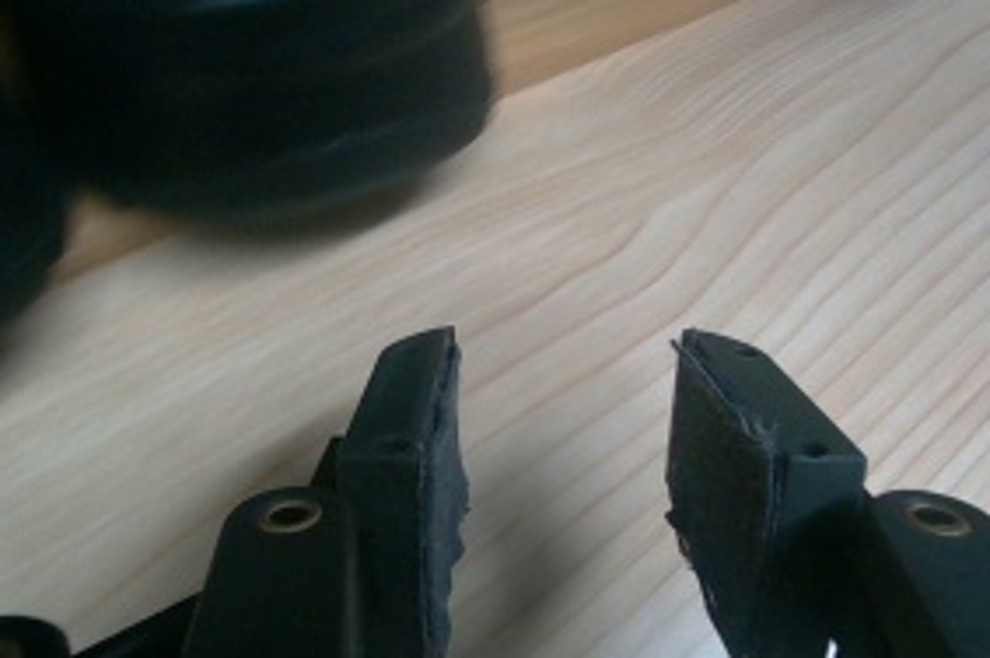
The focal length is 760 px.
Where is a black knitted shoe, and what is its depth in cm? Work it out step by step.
Pixel: (264, 82)
Endpoints: (33, 85), (488, 85)
Size in pixels = 488 - 33 = 455 px
Physical size ≈ 7.4 cm
Distance from the camera = focal length · physical size / size in pixels = 760 · 7.4 / 455 = 12.4 cm
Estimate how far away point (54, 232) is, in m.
0.116
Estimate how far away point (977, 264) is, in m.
0.171
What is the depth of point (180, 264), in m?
0.143
